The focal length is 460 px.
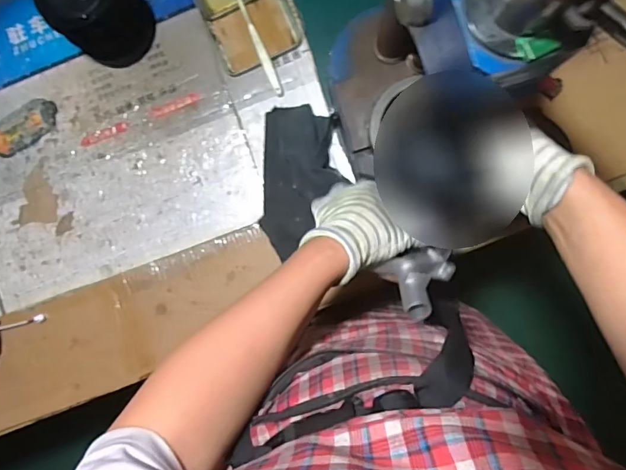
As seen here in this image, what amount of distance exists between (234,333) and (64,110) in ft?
1.654

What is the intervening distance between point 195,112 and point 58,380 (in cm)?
42.8

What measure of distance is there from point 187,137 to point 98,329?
0.984ft

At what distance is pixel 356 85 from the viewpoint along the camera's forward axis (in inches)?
23.70

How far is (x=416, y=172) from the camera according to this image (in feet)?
1.896

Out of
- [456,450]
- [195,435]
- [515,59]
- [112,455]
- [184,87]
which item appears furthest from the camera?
[184,87]

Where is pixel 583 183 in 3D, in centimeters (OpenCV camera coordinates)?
(19.1, -3.7, 33.6)

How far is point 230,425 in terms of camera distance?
0.343 metres

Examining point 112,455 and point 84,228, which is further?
point 84,228

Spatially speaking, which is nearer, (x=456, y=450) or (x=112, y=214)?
(x=456, y=450)

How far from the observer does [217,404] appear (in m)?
0.332

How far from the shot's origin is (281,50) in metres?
0.641

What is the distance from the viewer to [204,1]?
64.1cm

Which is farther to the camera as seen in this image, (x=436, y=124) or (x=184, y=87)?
(x=184, y=87)

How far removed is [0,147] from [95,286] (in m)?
0.250

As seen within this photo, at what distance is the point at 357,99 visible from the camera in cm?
60.2

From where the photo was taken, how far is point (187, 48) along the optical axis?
651 millimetres

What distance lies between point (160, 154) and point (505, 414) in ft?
1.825

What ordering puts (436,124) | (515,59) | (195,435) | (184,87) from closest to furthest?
(515,59) < (195,435) < (436,124) < (184,87)

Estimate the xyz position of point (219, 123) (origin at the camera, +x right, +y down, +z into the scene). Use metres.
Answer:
(-0.134, -0.159, 0.653)

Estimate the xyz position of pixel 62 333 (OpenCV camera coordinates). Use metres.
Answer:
(-0.358, 0.140, 0.651)

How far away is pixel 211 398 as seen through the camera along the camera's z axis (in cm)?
33.0

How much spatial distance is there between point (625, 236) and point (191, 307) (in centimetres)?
51.8
